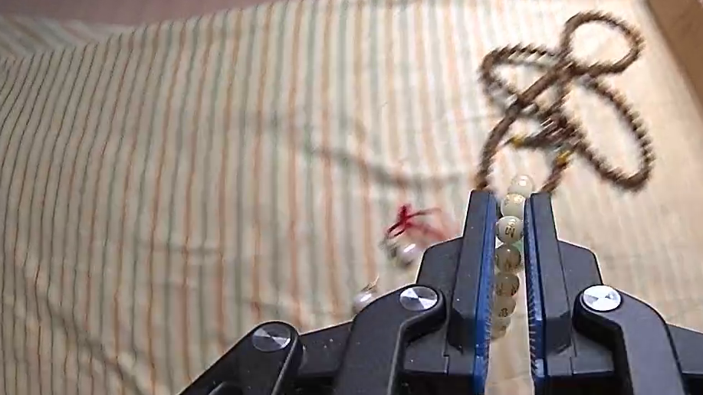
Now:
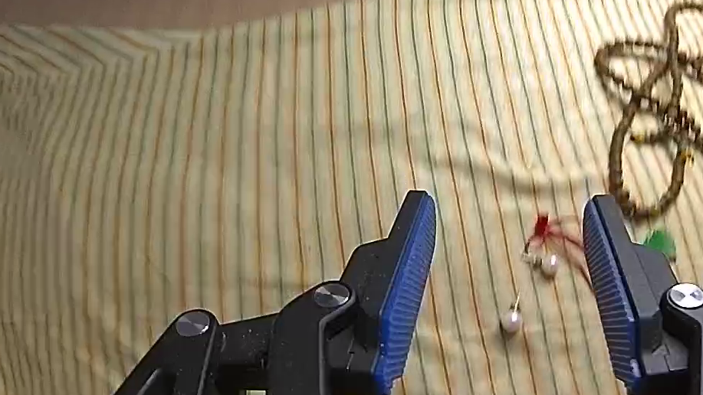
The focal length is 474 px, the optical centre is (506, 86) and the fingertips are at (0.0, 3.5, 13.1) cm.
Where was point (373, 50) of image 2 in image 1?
[274, 49]
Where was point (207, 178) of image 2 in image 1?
[121, 152]
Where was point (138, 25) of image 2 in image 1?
[83, 19]
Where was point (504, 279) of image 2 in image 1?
[362, 262]
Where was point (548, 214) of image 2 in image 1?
[411, 206]
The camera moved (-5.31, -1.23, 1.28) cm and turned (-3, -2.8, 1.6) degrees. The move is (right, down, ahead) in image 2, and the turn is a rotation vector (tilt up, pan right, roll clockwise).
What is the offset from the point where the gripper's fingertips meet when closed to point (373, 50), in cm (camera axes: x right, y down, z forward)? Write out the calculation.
In image 1: (274, 49)
Lens distortion: too large to triangulate
Estimated depth ≈ 24.3 cm
Right of the camera ≈ -7.0 cm
Down from the camera ≈ -1.9 cm
Offset = (right, down, depth) - fingertips = (-7.0, -1.9, 24.3) - (0.0, 3.5, 13.1) = (-7.0, -5.4, 11.2) cm
If I closed now, would that point be between the fingertips? no
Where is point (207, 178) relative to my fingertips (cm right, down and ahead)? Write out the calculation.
In image 1: (121, 152)
Lens distortion: too large to triangulate
Estimated depth ≈ 18.2 cm
Right of the camera ≈ -13.6 cm
Down from the camera ≈ 4.2 cm
Offset = (right, down, depth) - fingertips = (-13.6, 4.2, 18.2) - (0.0, 3.5, 13.1) = (-13.6, 0.7, 5.1) cm
If I closed now, would that point be between the fingertips? no
